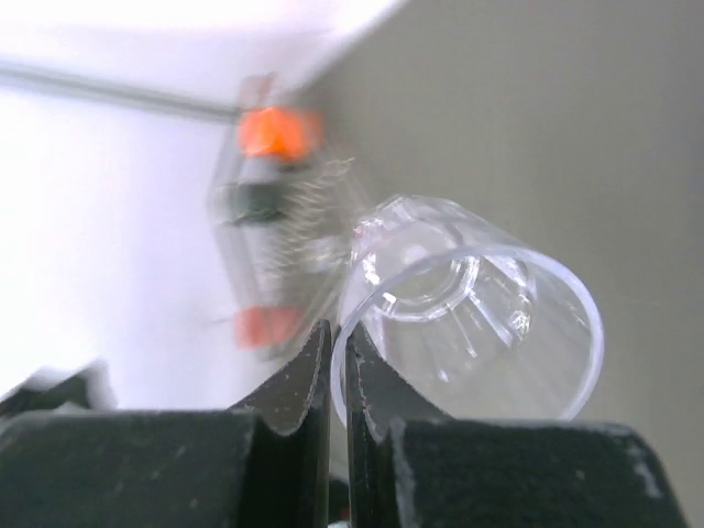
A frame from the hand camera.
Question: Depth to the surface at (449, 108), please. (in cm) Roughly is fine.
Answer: approx. 52 cm

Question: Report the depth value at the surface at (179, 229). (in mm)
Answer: approx. 921 mm

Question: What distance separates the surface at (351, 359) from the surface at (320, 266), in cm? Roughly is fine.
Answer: approx. 56 cm

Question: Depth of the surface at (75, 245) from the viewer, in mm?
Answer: approx. 806 mm

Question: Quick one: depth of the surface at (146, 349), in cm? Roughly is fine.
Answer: approx. 87 cm

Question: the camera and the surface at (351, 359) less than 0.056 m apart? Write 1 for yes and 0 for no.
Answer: 0

